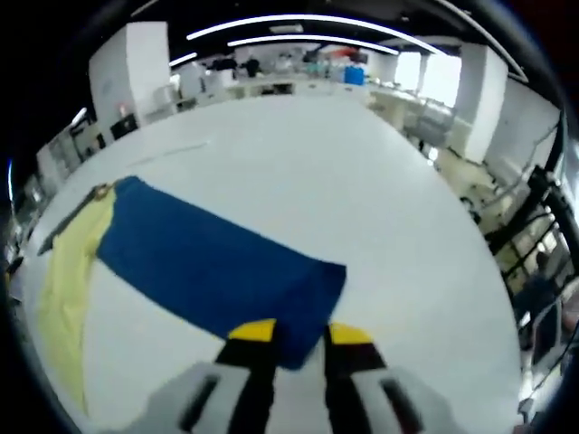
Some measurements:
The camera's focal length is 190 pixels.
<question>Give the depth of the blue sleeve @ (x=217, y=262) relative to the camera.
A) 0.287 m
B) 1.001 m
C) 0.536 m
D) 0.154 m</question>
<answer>D) 0.154 m</answer>
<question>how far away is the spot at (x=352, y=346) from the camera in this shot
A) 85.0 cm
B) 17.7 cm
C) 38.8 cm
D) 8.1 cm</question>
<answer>D) 8.1 cm</answer>
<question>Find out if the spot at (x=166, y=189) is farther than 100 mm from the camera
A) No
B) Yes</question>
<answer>B) Yes</answer>
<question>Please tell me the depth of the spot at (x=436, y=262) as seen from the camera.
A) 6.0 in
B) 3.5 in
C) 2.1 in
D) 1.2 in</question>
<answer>A) 6.0 in</answer>
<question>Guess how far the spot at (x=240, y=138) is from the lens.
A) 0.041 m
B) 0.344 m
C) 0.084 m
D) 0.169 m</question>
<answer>B) 0.344 m</answer>
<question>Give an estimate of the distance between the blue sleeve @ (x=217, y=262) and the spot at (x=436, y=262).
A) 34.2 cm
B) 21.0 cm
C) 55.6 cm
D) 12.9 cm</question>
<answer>B) 21.0 cm</answer>
